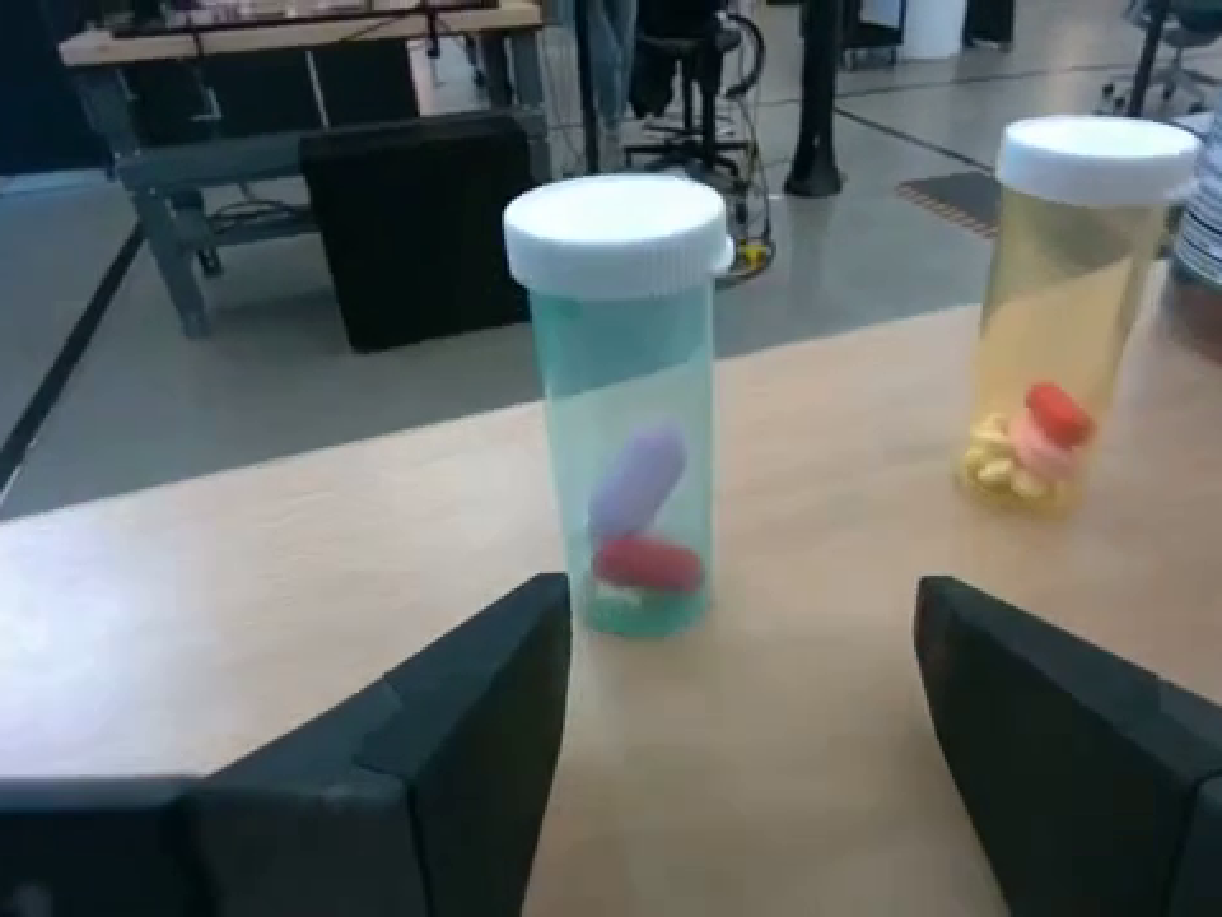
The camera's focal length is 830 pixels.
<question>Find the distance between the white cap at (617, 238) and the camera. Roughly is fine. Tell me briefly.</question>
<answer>Approximately 10 centimeters.</answer>
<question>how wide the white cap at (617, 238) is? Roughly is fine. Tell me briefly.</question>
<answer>Probably around 3 centimeters.</answer>
